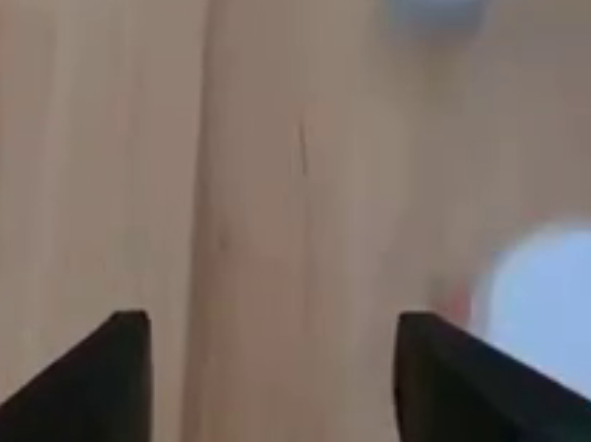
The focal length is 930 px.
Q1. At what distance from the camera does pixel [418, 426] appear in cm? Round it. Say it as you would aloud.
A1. Ten centimetres

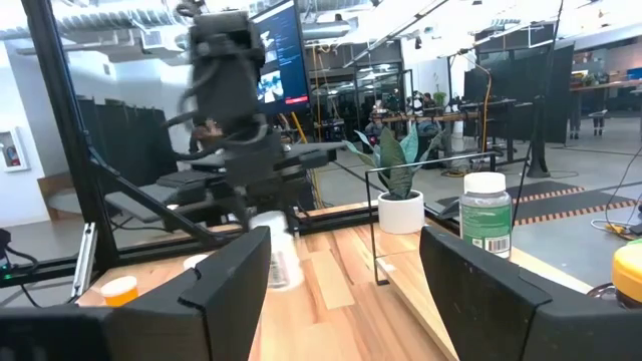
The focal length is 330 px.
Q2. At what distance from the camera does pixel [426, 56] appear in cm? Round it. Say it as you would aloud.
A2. Four hundred ninety-six centimetres

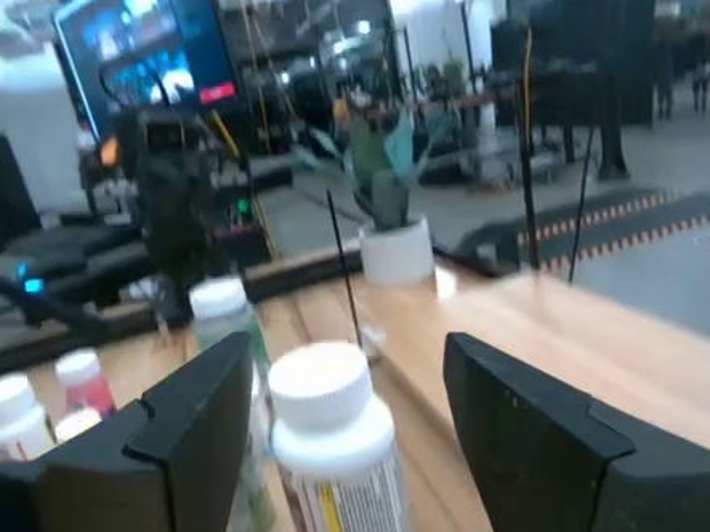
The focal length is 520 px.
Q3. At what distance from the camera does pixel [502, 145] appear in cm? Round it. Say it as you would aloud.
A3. Four hundred seventy-one centimetres

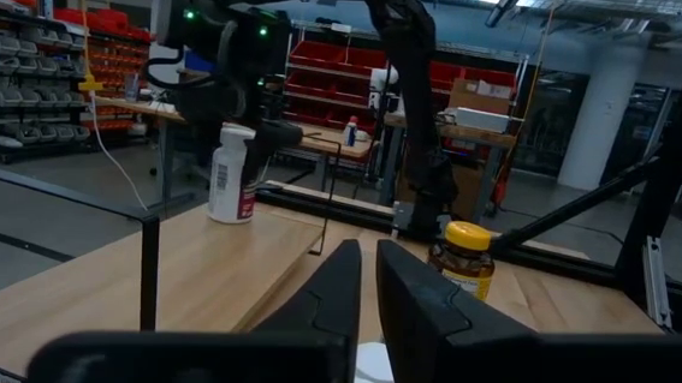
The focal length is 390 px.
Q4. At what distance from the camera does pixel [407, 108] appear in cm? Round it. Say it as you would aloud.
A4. Sixty-seven centimetres

